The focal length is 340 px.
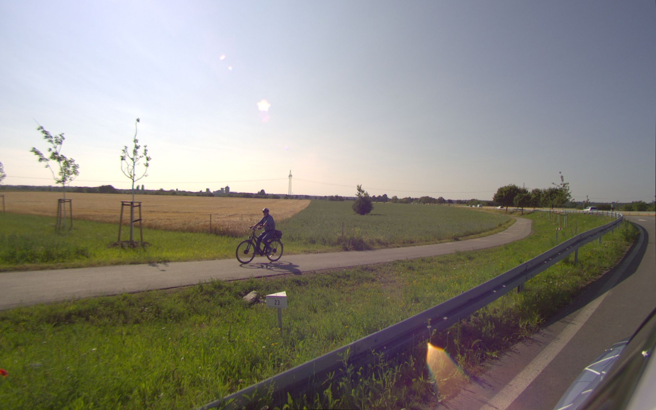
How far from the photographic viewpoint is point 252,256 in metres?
10.3

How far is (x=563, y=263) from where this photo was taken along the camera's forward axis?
25.8ft

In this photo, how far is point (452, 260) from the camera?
46.4 ft

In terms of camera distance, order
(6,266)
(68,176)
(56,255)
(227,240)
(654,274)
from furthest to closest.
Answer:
(68,176), (227,240), (56,255), (6,266), (654,274)

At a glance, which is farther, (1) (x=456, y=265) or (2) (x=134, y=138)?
(2) (x=134, y=138)

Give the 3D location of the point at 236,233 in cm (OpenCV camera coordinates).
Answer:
(-492, 175, 1918)

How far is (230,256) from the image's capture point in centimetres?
1189

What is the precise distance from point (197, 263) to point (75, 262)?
10.3 ft

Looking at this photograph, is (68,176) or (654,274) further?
(68,176)

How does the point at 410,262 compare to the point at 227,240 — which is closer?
the point at 410,262

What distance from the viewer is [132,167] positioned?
13738mm

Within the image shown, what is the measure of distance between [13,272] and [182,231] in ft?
40.6

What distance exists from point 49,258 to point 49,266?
83 cm

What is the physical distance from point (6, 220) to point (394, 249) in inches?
1017

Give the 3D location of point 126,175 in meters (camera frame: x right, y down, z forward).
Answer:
(-8.05, -1.02, 13.83)

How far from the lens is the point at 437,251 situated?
16.9m

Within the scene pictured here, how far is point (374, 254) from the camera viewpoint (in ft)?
47.0

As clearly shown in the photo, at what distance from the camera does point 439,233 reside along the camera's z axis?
26.1 meters

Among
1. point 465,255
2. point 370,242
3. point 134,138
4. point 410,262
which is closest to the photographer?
point 410,262

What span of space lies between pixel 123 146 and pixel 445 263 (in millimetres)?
13667

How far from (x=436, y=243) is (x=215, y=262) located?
16.0 meters

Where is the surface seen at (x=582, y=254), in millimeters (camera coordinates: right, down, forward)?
(6668, 1311, 8744)

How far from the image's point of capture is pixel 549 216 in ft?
243
